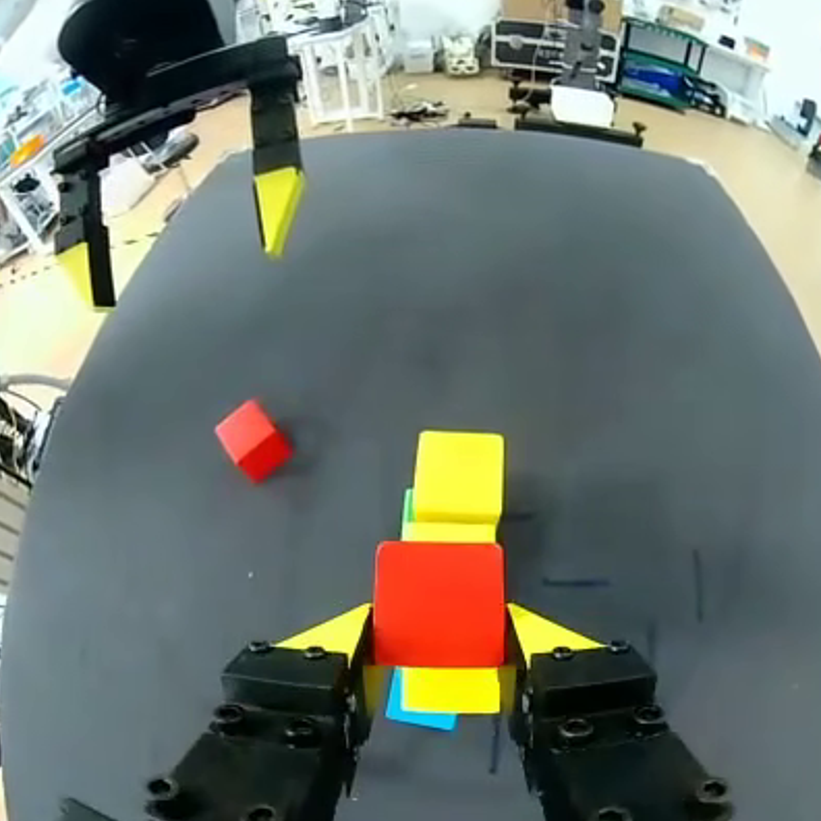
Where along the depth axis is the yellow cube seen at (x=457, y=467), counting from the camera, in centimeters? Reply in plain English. From the viewpoint of this photo, the yellow cube seen at (x=457, y=467) is 15.1 cm away.
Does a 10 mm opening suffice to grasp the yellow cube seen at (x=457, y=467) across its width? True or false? False.
